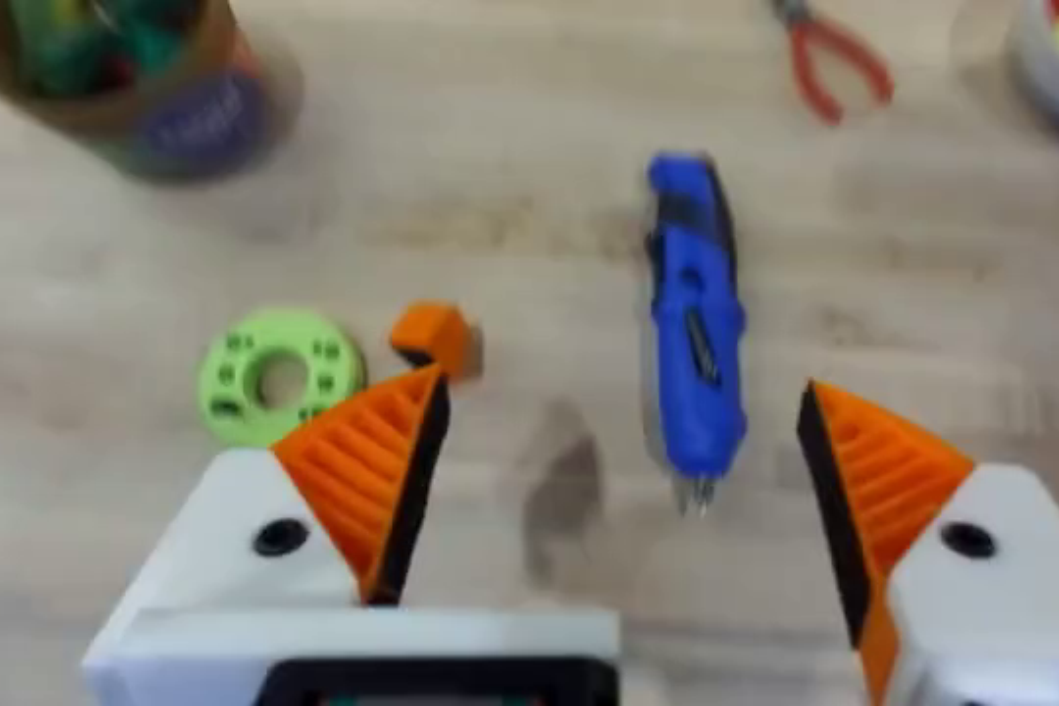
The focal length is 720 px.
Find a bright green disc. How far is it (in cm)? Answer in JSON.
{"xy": [275, 334], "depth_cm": 41.8}
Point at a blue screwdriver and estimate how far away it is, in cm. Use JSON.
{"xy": [699, 312], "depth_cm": 40.5}
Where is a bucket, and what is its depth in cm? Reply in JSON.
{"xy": [175, 126], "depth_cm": 40.9}
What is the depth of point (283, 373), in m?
0.431
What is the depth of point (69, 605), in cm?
39.5
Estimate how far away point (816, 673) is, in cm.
39.3
